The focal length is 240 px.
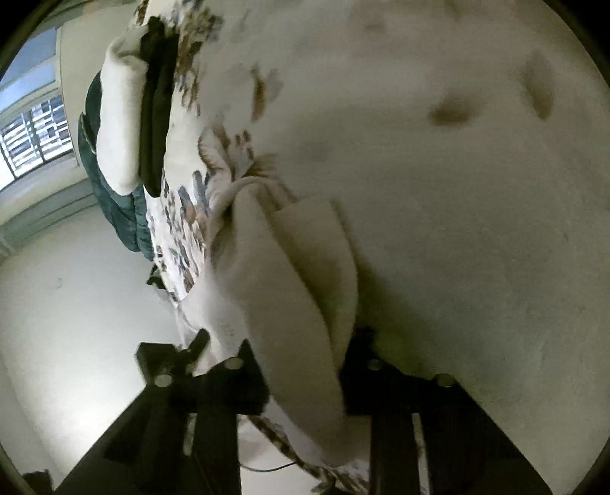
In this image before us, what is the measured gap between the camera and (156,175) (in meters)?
0.353

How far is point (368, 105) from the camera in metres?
0.061

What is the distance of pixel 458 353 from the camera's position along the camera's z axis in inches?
2.60

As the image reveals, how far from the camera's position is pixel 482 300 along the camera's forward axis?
0.055 m

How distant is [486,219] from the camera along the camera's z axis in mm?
48

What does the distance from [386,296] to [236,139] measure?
0.400ft

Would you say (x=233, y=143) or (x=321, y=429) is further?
(x=233, y=143)

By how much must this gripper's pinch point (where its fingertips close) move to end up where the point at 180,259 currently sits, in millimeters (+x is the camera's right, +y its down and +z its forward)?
(-230, -37, 271)

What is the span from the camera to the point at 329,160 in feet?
0.271

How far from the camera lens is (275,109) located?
0.303ft

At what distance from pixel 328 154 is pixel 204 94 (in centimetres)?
14.6

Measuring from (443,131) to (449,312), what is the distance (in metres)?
0.056

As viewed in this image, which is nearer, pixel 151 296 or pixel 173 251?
pixel 173 251

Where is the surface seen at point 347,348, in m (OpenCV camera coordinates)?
(0.018, 0.035, 0.087)

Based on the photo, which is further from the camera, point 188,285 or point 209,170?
point 188,285

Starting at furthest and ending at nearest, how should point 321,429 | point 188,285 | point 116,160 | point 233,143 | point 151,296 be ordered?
point 151,296
point 188,285
point 116,160
point 233,143
point 321,429

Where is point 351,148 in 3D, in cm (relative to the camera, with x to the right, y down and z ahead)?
(1.7, -3.8, 7.3)

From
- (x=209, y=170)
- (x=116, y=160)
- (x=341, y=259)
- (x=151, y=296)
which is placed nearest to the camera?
(x=341, y=259)

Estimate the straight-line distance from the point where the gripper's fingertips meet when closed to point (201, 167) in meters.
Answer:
0.161

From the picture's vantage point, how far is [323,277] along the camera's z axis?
94mm

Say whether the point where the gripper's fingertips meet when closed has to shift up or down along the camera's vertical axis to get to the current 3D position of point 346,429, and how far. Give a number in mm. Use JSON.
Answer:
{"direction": "down", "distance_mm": 22}

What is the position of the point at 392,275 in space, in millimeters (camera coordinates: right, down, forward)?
(32, 6, 80)

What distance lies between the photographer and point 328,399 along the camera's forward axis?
2.66 inches

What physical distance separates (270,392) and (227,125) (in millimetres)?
152

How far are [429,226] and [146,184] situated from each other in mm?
472

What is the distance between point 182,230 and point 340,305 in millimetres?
311

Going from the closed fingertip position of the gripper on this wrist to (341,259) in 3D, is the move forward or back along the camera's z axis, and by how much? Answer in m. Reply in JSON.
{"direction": "back", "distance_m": 0.037}
